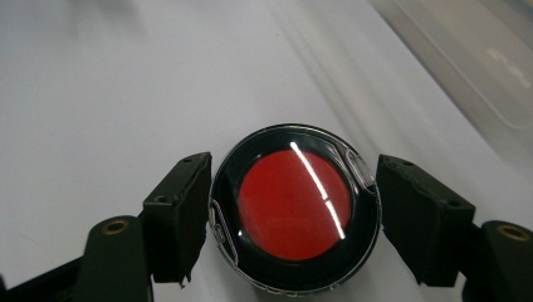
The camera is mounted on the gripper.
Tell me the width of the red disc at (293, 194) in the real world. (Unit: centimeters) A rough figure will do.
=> Approximately 3 cm.
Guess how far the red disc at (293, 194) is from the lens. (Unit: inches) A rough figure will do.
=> Approximately 3 in.
